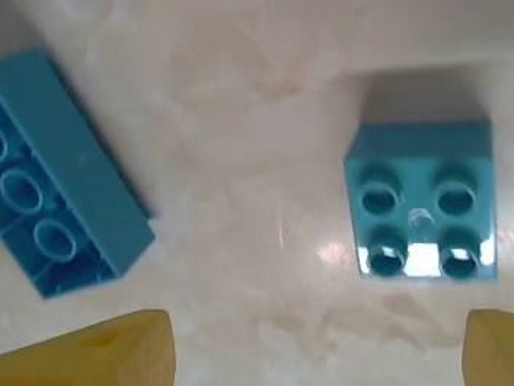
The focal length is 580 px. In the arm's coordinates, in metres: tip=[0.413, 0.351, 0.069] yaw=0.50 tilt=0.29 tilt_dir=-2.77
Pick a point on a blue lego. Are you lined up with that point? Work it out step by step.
Blue lego: pixel (9, 128)
Spot straight below the gripper: (366, 212)
Error right in the picture ≈ -0.092 m
Error up in the picture ≈ 0.011 m
Picture right, in the arm's axes = (cos(yaw), sin(yaw)) = (cos(0.50), sin(0.50)) = (0.878, 0.479)
Picture up, in the arm's axes = (-sin(yaw), cos(yaw)) = (-0.479, 0.878)
Move = error right · picture right + error up · picture up = -0.092 · (0.878, 0.479) + 0.011 · (-0.479, 0.878) = (-0.086, -0.034) m
Target = tip + move = (0.413, 0.351) + (-0.086, -0.034) = (0.327, 0.317) m
Distance to move = √((-0.086)² + (-0.034)²) = 0.092 m
Lined up (within 0.02 m)? 0.092 ≥ 0.02, so no
